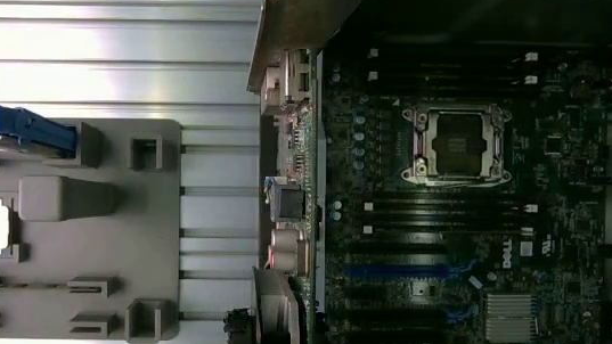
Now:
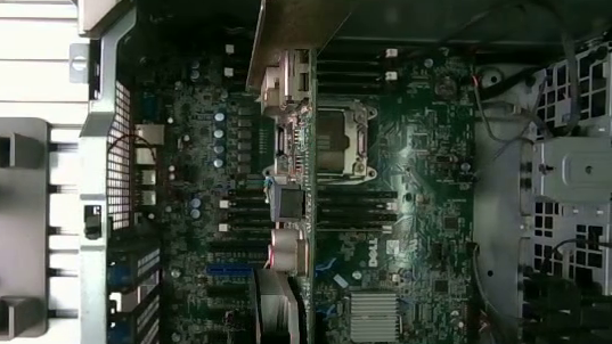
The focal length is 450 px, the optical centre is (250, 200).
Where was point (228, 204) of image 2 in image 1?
[372, 206]
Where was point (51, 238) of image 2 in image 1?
[183, 240]
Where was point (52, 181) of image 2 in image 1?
[183, 183]
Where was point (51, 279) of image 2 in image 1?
[183, 281]
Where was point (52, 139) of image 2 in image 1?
[183, 141]
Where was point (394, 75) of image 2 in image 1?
[535, 79]
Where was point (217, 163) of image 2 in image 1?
[357, 165]
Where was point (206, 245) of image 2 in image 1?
[345, 247]
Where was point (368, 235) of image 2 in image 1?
[503, 237]
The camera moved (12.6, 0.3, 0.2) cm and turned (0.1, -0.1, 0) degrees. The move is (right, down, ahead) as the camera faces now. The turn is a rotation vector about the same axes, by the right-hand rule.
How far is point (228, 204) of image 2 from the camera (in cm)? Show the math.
Same point in image 1: (372, 206)
Lens distortion: small
With the camera's turn undone = (372, 206) rotated by (-0.1, 0.1, 0) degrees = (373, 207)
Disparity in x = 373 - 228 = 145 px
Pixels from centre = 373 - 250 = 123 px
Depth = (focal length · move right - pixels from centre · move ahead) / disparity = (450 · 12.6 - 123 · 0.2) / 145 = (5670 - 24.6) / 145 = 5645.4 / 145 = 38.9 cm
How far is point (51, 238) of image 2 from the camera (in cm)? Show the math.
Same point in image 1: (183, 240)
Lens distortion: small
With the camera's turn undone = (183, 240) rotated by (-0.1, 0.1, 0) degrees = (184, 241)
Disparity in x = 184 - 51 = 133 px
Pixels from centre = 184 - 250 = -66 px
Depth = (focal length · move right - pixels from centre · move ahead) / disparity = (450 · 12.6 - (-66) · 0.2) / 133 = (5670 - (-13.2)) / 133 = 5683.2 / 133 = 42.7 cm
